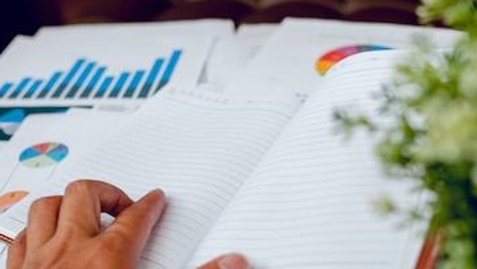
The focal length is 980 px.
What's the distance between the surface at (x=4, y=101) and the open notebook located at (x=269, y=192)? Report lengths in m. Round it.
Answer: Roughly 0.36 meters.
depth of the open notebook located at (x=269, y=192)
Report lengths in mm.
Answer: Roughly 648 millimeters.
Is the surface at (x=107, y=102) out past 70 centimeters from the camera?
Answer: Yep.
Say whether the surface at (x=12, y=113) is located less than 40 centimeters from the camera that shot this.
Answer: Nope.
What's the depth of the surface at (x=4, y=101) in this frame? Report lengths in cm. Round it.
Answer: Roughly 90 centimeters.
